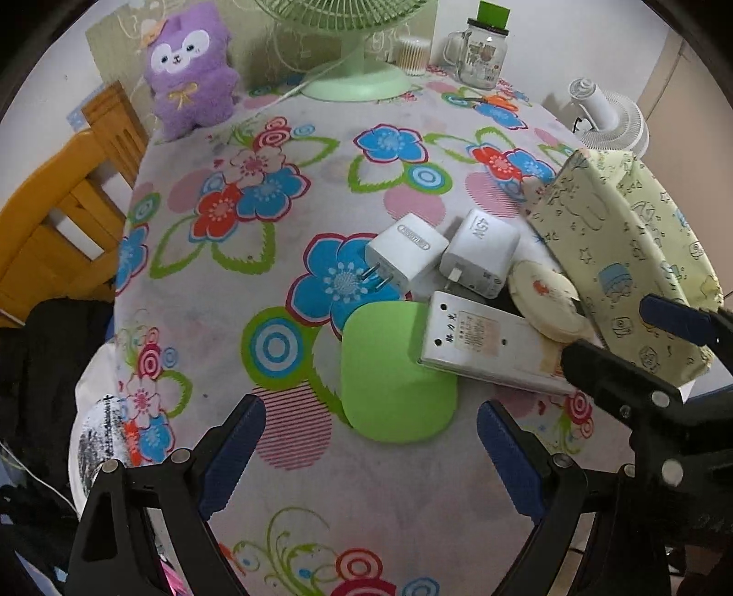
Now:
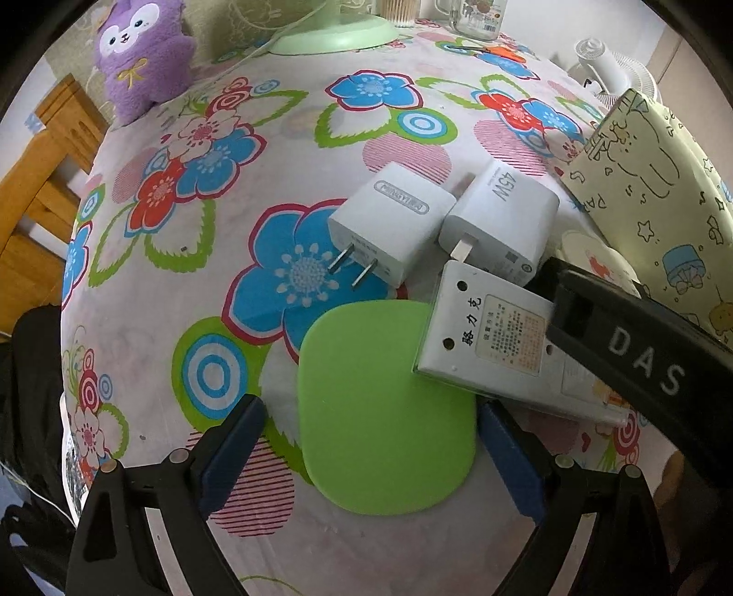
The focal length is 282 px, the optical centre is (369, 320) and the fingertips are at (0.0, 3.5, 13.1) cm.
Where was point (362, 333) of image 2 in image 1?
[383, 320]
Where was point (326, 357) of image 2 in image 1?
[358, 338]
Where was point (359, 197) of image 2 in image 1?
[386, 234]
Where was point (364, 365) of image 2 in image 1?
[384, 341]
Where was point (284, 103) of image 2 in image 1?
[321, 149]
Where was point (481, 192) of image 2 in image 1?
[465, 234]
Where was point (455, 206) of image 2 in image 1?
[448, 247]
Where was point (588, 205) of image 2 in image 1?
[546, 238]
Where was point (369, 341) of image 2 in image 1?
[387, 325]
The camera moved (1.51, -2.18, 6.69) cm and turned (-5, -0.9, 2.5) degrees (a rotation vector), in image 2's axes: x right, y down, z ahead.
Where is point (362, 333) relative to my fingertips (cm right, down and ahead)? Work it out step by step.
Match in image 1: (383, 320)
Lens distortion: small
Corrected for the turn = (383, 320) rotated by (5, 0.9, -2.5) degrees = (387, 295)
Disparity in y = 295 - 333 = -38 px
Pixels from centre = 295 - 320 = -25 px
Depth = (focal length * move down - pixels from centre * move ahead) / disparity = (282 * (-2.18) - (-25) * 6.69) / (-38) = (-614.76 - (-167.25)) / (-38) = -447.51 / (-38) = 11.8 cm
Right of the camera = (x - centre x) * depth / focal length = (362 - 369) * 11.8 / 282 = -0.3 cm
Down from the camera = (y - centre y) * depth / focal length = (333 - 320) * 11.8 / 282 = 0.5 cm
From the fingertips = (right, down, depth) - fingertips = (-0.3, 0.5, 11.8) - (0.0, 3.5, 13.1) = (-0.3, -3.0, -1.3) cm
Is that point where the fingertips would close? no
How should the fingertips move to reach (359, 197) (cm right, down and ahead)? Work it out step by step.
Match in image 1: (386, 234)
Lens distortion: small
Corrected for the turn = (386, 234) rotated by (5, 0.9, -2.5) degrees = (387, 205)
Disparity in x = 387 - 359 = 28 px
Pixels from centre = 387 - 369 = 18 px
Depth = (focal length * move right - pixels from centre * move ahead) / disparity = (282 * 1.51 - 18 * 6.69) / 28 = (425.82 - 120.42) / 28 = 305.4 / 28 = 10.9 cm
Right of the camera ~ -0.4 cm
Down from the camera ~ -5.1 cm
From the fingertips = (right, down, depth) - fingertips = (-0.4, -5.1, 10.9) - (0.0, 3.5, 13.1) = (-0.4, -8.6, -2.2) cm
Is that point where the fingertips would close? no
